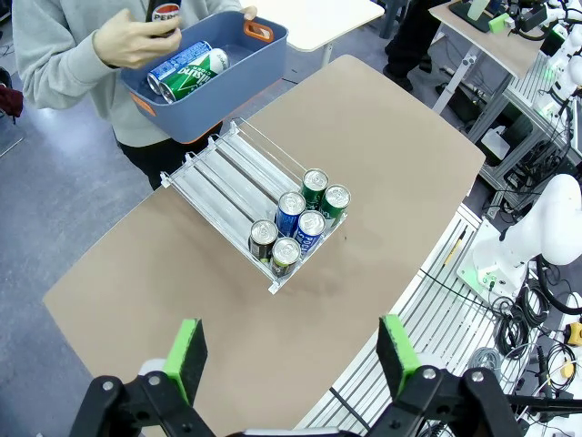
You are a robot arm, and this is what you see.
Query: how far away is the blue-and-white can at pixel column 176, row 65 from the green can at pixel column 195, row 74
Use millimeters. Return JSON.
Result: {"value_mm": 44}
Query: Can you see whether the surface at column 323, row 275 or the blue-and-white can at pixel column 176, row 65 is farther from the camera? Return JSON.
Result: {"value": "surface at column 323, row 275"}
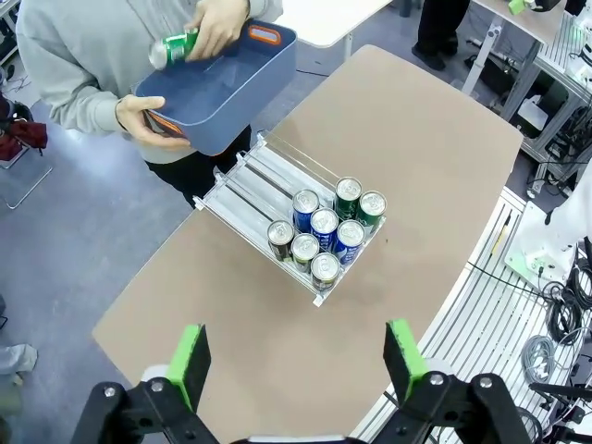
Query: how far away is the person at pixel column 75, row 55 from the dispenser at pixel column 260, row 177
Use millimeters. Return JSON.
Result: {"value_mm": 512}
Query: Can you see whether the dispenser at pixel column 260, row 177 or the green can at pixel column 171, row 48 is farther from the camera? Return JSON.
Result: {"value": "dispenser"}
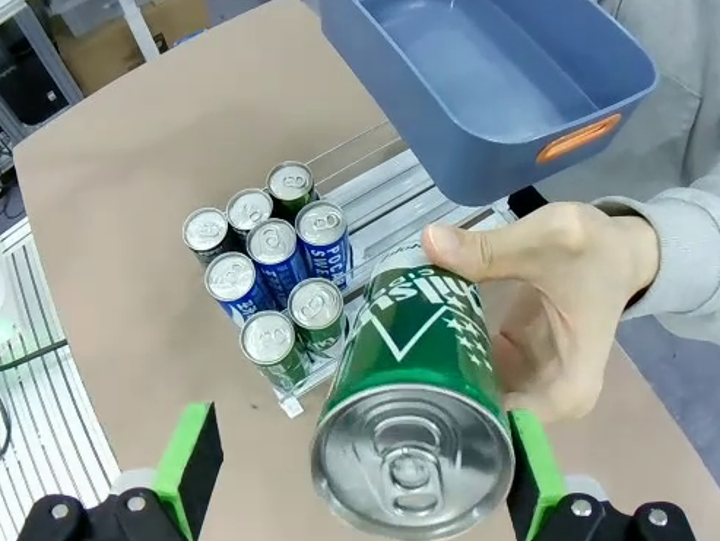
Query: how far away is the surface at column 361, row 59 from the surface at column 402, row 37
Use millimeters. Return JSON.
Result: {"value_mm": 86}
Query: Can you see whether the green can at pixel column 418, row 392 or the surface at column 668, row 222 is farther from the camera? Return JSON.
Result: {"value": "surface at column 668, row 222"}
